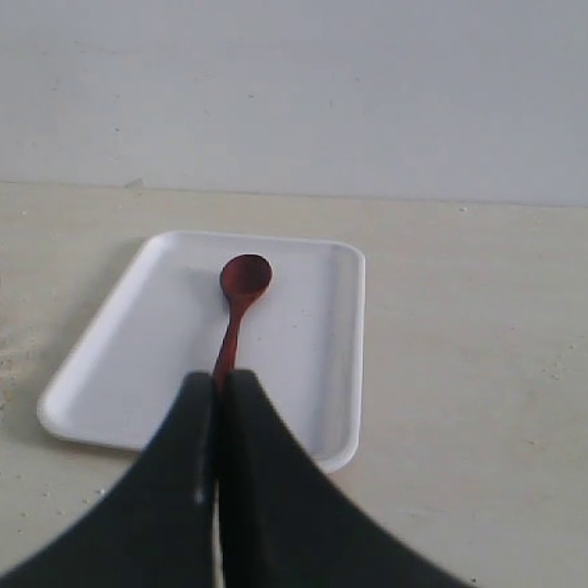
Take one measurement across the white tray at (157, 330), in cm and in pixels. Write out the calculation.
True size ≈ 19.7 cm
Opposite edges: (87, 329), (362, 360)
Apparent size = √((362 − 87)² + (360 − 329)²) = 277 px
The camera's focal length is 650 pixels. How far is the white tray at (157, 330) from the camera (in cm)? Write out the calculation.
Distance from the camera = focal length × true size ÷ apparent size = 650 × 19.7 ÷ 277 = 46.2 cm
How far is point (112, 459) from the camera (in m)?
0.380
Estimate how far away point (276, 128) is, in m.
0.662
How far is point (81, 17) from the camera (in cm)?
63.4
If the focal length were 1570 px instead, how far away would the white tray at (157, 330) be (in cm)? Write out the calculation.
Distance from the camera = focal length × true size ÷ apparent size = 1570 × 19.7 ÷ 277 = 111.7 cm
